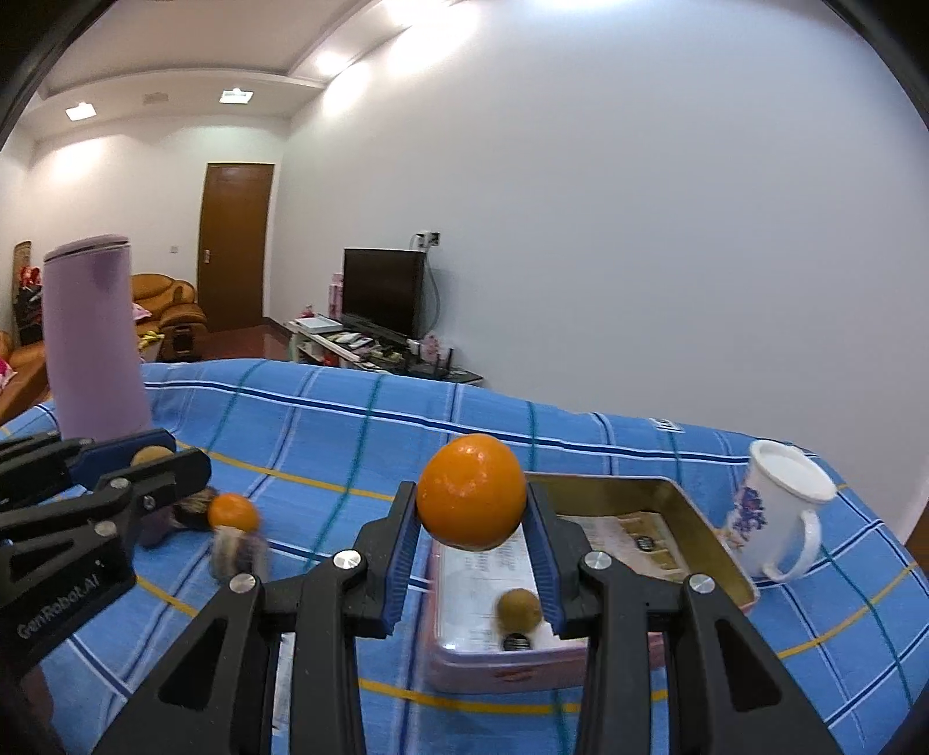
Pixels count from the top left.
(1) Taking the white mug as the reference point, is the small orange at pixel x=472, y=486 to the right or to the left in the picture?
Solution: left
(2) Is the small orange at pixel x=472, y=486 less than 4.7 cm wide from edge to edge?
Solution: Yes
(3) With respect to the camera, is the small orange at pixel x=472, y=486 moved farther or closer when it's brought to the white mug?
Solution: farther
